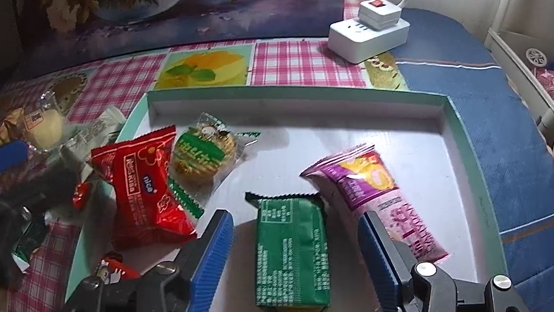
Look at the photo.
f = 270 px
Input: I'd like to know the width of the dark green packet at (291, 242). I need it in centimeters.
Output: Roughly 4.1 cm.
